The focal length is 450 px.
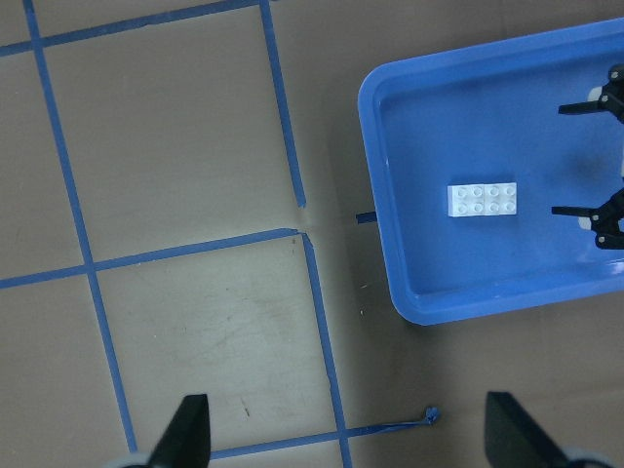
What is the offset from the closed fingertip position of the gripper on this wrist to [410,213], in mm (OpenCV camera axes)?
(90, -82, 322)

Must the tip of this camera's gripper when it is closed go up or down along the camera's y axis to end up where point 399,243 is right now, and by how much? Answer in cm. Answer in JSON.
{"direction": "up", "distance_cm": 5.0}

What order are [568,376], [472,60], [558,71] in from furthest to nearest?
[568,376] > [558,71] > [472,60]

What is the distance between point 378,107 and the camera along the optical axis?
1.531ft

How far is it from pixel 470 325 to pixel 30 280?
0.486 metres

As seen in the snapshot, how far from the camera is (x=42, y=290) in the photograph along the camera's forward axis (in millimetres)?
498

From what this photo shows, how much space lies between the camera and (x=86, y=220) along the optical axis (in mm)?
489

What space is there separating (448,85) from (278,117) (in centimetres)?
17.9

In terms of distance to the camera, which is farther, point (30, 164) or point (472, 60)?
point (30, 164)

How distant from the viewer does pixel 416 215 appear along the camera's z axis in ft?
1.582

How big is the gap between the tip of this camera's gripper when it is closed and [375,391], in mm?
370

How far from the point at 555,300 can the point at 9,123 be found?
60.0cm

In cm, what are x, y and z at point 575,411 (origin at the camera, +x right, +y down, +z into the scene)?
(29.4, 19.8, 50.6)

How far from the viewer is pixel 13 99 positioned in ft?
1.559

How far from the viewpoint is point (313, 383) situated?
50.7 cm

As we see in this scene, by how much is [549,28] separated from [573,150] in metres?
0.127

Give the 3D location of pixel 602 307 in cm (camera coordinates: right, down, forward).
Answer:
(31.4, 7.8, 49.2)

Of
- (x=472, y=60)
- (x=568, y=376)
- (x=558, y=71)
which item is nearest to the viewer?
(x=472, y=60)

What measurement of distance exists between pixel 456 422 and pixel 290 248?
0.895ft

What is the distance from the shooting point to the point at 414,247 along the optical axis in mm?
486

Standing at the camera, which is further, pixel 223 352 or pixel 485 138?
pixel 223 352

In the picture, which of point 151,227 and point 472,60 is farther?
point 151,227

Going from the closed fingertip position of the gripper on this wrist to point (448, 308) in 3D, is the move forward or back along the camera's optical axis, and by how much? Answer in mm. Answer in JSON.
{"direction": "forward", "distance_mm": 305}

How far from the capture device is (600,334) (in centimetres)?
49.6

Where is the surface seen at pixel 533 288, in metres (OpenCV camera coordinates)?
(0.228, 0.054, 0.469)

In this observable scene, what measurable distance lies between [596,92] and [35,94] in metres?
0.548

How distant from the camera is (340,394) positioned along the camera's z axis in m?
0.508
